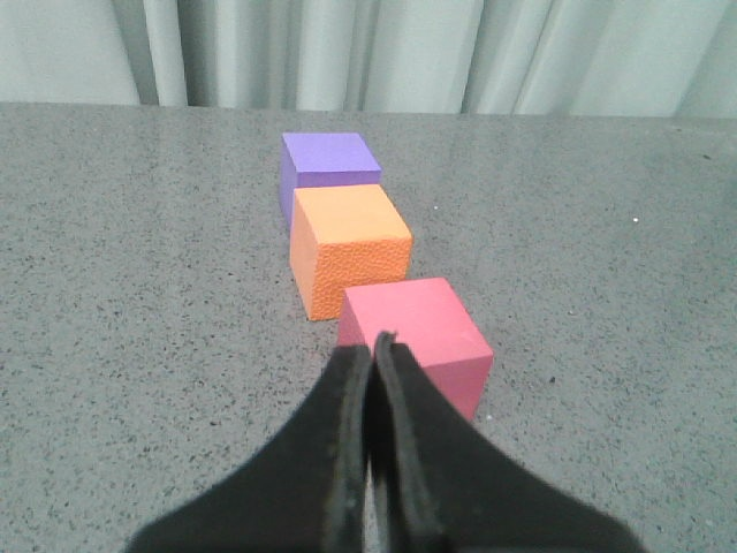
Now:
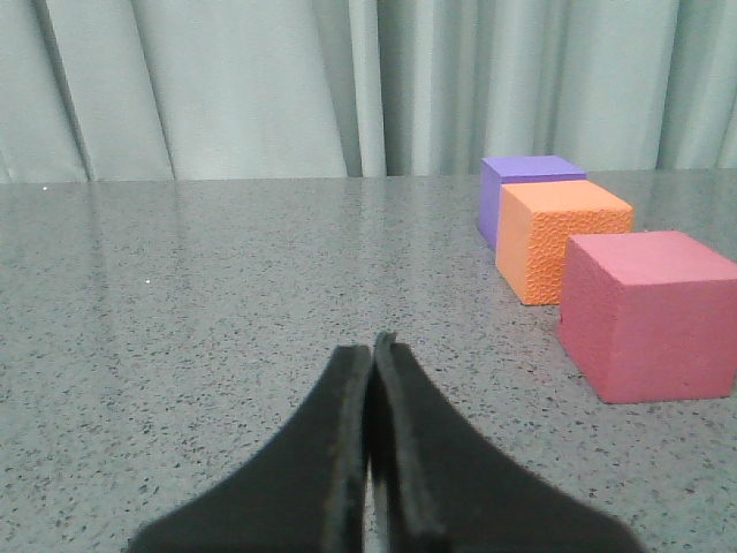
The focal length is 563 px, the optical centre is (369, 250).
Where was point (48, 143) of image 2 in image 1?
out of view
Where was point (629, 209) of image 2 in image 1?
[409, 235]
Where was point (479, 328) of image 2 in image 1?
[262, 358]
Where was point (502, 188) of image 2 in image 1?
[295, 194]
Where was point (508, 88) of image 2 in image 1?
[321, 17]
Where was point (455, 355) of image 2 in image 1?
[232, 401]
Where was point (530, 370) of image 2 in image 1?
hidden
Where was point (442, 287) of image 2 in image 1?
[231, 296]
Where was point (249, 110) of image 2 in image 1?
[2, 17]
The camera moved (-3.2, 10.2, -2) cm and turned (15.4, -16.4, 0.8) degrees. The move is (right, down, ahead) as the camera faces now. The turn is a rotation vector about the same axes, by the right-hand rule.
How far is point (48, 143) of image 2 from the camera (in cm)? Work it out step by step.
Same point in image 1: out of view, so can't triangulate
Depth ≈ 62.0 cm
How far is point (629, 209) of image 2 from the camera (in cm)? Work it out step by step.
Same point in image 1: (409, 235)
Lens distortion: small
Without the rotation = (409, 235) rotated by (-15.4, 16.4, -0.8) degrees = (585, 392)
Disparity in y = 392 - 209 = 183 px
Pixels from centre = 392 - 250 = 142 px
Depth = (focal length * move down - pixels from centre * move ahead) / disparity = (563 * 10.2 - 142 * (-2)) / 183 = (5742.6 - (-284)) / 183 = 6026.6 / 183 = 32.9 cm
